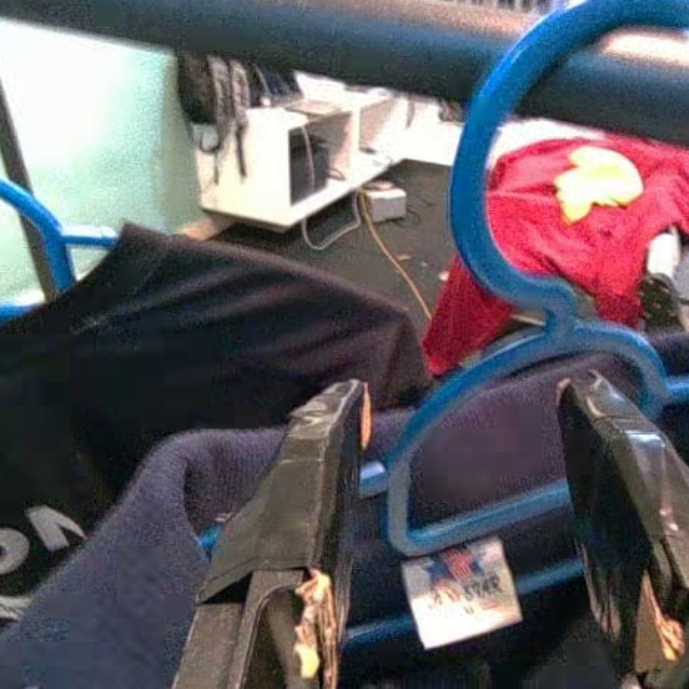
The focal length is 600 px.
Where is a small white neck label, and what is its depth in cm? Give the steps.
Location: (460, 595)
Opposite edges: (410, 608), (512, 579)
Span in the image = sqrt((512 - 410)**2 + (608 - 579)**2) = 106 px
True span ~ 3.3 cm
Depth = focal length * true span / span in the image = 600 * 3.3 / 106 = 18.7 cm
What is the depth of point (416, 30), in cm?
10.5
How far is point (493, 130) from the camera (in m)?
0.10
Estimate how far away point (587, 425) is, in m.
0.09
